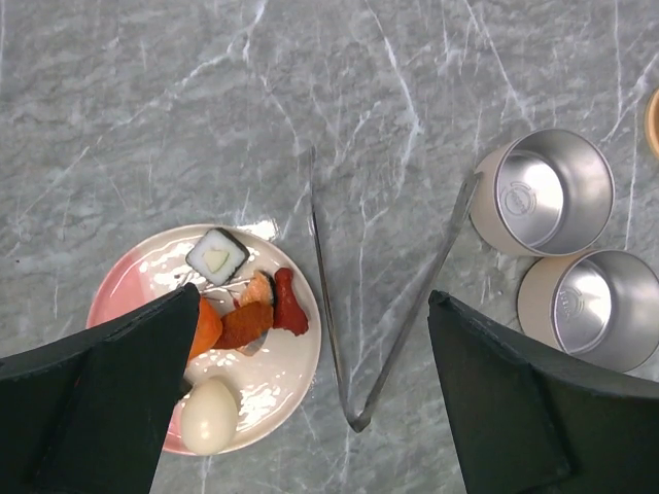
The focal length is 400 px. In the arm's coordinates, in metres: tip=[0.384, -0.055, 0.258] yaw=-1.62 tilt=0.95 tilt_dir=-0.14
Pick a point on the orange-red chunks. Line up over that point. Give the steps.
Orange-red chunks: pixel (247, 324)
Where the gripper would land: (291, 283)
Gap right in the picture ~ -0.038 m
Gap up in the picture ~ -0.036 m
Picture right, in the arm's axes = (cos(yaw), sin(yaw)) = (cos(-1.62), sin(-1.62)) = (-0.049, -0.999)
Picture up, in the arm's axes = (-sin(yaw), cos(yaw)) = (0.999, -0.049)
Move = gap right * picture right + gap up * picture up = -0.038 * (-0.049, -0.999) + (-0.036) * (0.999, -0.049) = (-0.034, 0.040) m
Goal = tip + move = (0.384, -0.055) + (-0.034, 0.040) = (0.350, -0.015) m
Length of the move = sqrt((-0.034)**2 + 0.040**2) = 0.052 m
Lined up already (within 0.02 m)? 0.052 >= 0.02, so no
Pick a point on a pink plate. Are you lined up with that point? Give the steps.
Pink plate: pixel (124, 288)
Where the gripper would land: (291, 283)
Gap right in the picture ~ -0.151 m
Gap up in the picture ~ -0.006 m
Picture right, in the arm's axes = (cos(yaw), sin(yaw)) = (cos(-1.62), sin(-1.62)) = (-0.049, -0.999)
Picture up, in the arm's axes = (-sin(yaw), cos(yaw)) = (0.999, -0.049)
Move = gap right * picture right + gap up * picture up = -0.151 * (-0.049, -0.999) + (-0.006) * (0.999, -0.049) = (0.001, 0.151) m
Goal = tip + move = (0.384, -0.055) + (0.001, 0.151) = (0.385, 0.096) m
Length of the move = sqrt(0.001**2 + 0.151**2) = 0.151 m
Lined up (within 0.02 m)? 0.151 >= 0.02, so no
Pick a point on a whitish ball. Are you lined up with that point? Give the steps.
Whitish ball: pixel (209, 415)
Where the gripper would land: (291, 283)
Gap right in the picture ~ -0.067 m
Gap up in the picture ~ -0.108 m
Picture right, in the arm's axes = (cos(yaw), sin(yaw)) = (cos(-1.62), sin(-1.62)) = (-0.049, -0.999)
Picture up, in the arm's axes = (-sin(yaw), cos(yaw)) = (0.999, -0.049)
Move = gap right * picture right + gap up * picture up = -0.067 * (-0.049, -0.999) + (-0.108) * (0.999, -0.049) = (-0.105, 0.072) m
Goal = tip + move = (0.384, -0.055) + (-0.105, 0.072) = (0.279, 0.017) m
Length of the move = sqrt((-0.105)**2 + 0.072**2) = 0.127 m
Lined up (within 0.02 m)? 0.127 >= 0.02, so no
